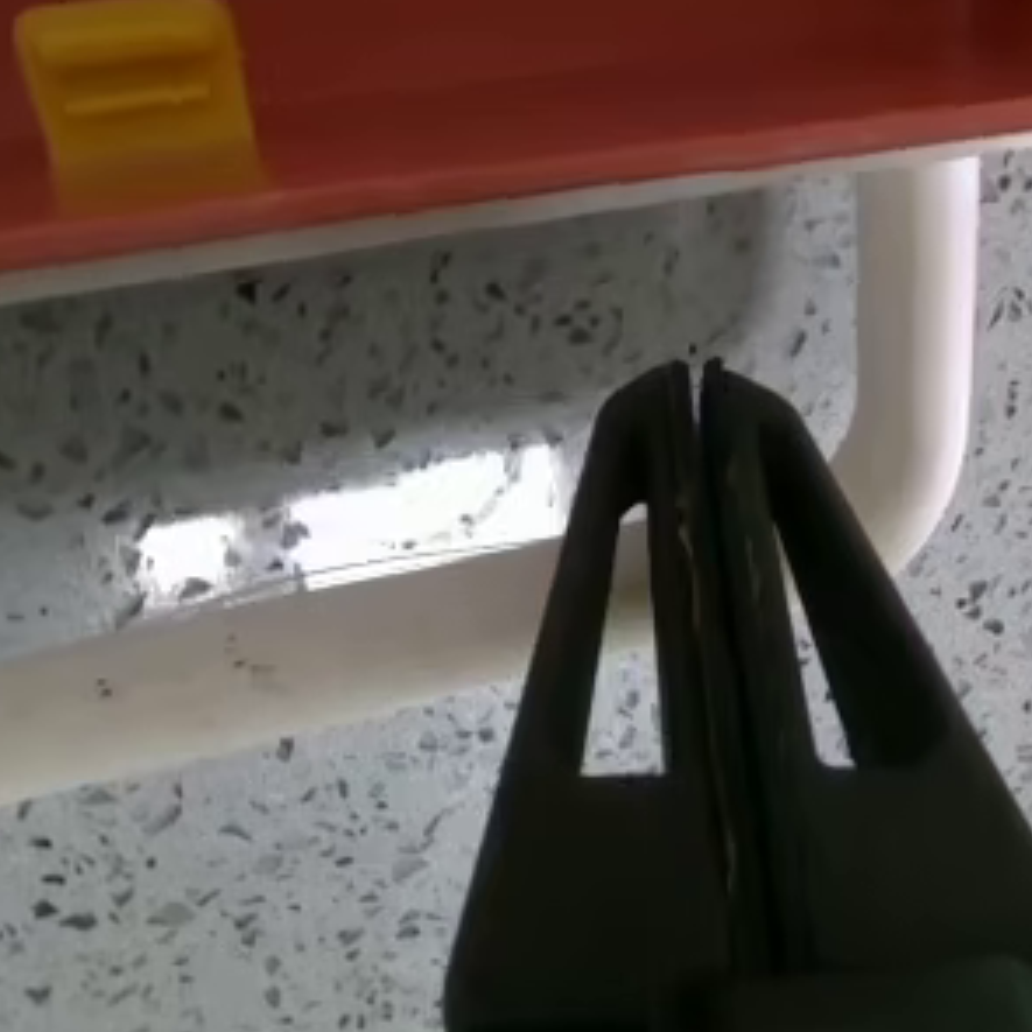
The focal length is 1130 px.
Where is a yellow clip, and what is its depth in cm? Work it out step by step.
Position in the image: (131, 89)
Opposite edges: (41, 117), (245, 83)
Size in the image = √((245 − 41)² + (117 − 83)²) = 207 px
Real size ≈ 1.7 cm
Depth = focal length × real size ÷ size in the image = 1130 × 1.7 ÷ 207 = 9.3 cm
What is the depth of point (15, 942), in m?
0.153
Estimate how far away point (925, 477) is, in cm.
14.7
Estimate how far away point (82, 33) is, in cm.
9.4
